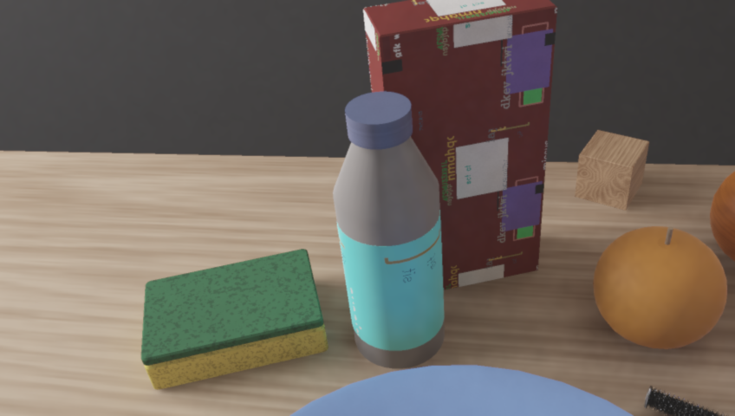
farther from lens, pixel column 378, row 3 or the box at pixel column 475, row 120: pixel column 378, row 3
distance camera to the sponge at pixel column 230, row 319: 15.3 inches
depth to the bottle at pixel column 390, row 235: 12.8 inches
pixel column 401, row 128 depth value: 12.1 inches
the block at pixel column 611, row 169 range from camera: 18.2 inches
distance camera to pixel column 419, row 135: 14.1 inches
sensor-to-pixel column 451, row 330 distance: 15.8 inches
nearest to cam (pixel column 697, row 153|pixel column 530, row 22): pixel column 530, row 22
